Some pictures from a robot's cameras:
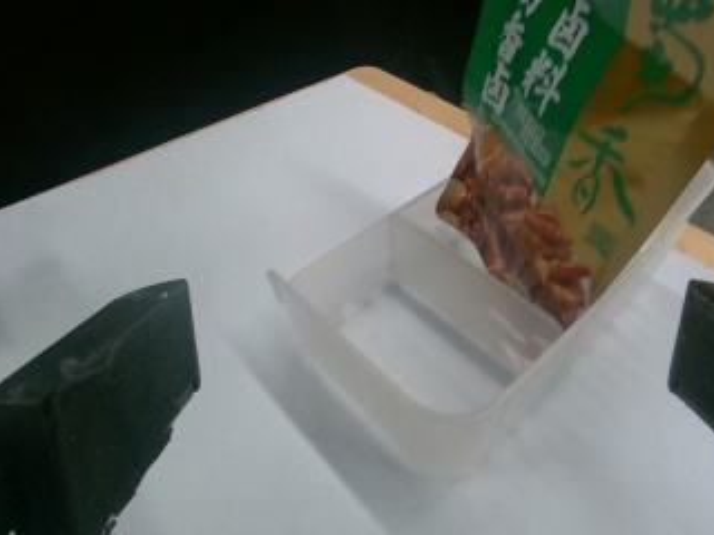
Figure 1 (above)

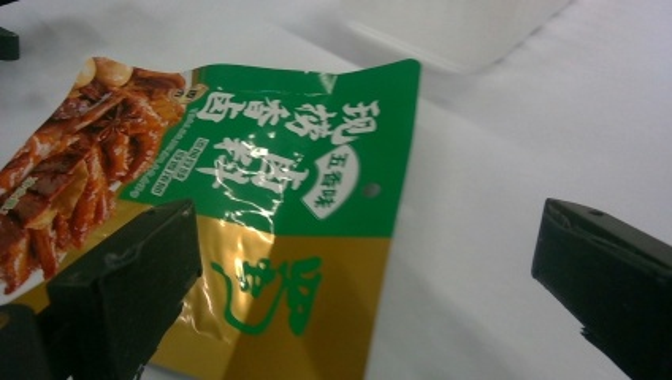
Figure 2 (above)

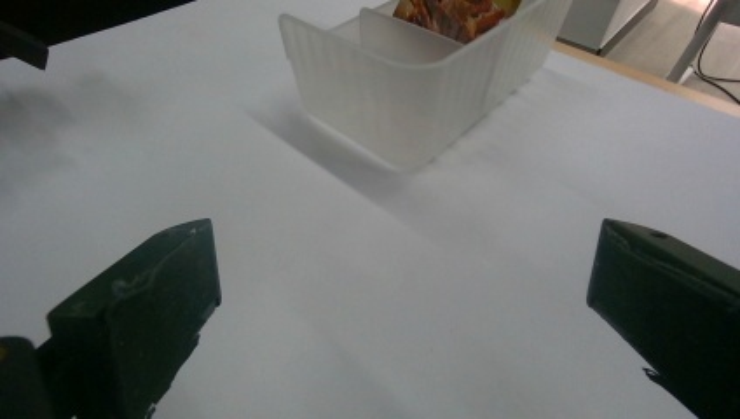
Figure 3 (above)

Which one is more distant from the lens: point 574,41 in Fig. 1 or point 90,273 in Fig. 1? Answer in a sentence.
When point 574,41 in Fig. 1 and point 90,273 in Fig. 1 are compared by camera distance, the farther is point 90,273 in Fig. 1.
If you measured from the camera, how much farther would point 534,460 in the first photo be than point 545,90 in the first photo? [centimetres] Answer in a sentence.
The camera's distance to point 534,460 in the first photo is greater than its distance to point 545,90 in the first photo by 3.4 cm.
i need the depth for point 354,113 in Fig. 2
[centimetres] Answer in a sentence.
Looking through the camera, point 354,113 in Fig. 2 is about 18.0 cm away.
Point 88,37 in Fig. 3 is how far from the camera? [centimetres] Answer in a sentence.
Relative to the camera, point 88,37 in Fig. 3 sits at a depth of 43.2 cm.
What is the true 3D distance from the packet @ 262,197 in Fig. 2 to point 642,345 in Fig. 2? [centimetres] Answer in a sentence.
The actual distance between the packet @ 262,197 in Fig. 2 and point 642,345 in Fig. 2 is close to 13.5 cm.
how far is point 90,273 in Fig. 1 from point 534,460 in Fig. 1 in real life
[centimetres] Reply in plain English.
Straight-line distance, point 534,460 in Fig. 1 to point 90,273 in Fig. 1: 33.9 cm.
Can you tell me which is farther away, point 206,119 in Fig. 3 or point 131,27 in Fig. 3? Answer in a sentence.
Of the pair point 206,119 in Fig. 3 and point 131,27 in Fig. 3, the one farther out is point 131,27 in Fig. 3.
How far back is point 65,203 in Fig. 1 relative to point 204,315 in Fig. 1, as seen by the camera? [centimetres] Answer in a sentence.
The extra depth of point 65,203 in Fig. 1 over point 204,315 in Fig. 1 is 10.0 cm.
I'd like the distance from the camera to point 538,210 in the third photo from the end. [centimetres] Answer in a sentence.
The z-distance from the camera to point 538,210 in the third photo from the end is 24.1 cm.
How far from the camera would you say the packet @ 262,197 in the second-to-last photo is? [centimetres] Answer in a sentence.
Looking through the camera, the packet @ 262,197 in the second-to-last photo is about 16.1 cm away.
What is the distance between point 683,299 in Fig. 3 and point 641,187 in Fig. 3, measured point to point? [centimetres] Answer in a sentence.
Point 683,299 in Fig. 3 and point 641,187 in Fig. 3 are 26.0 cm apart.
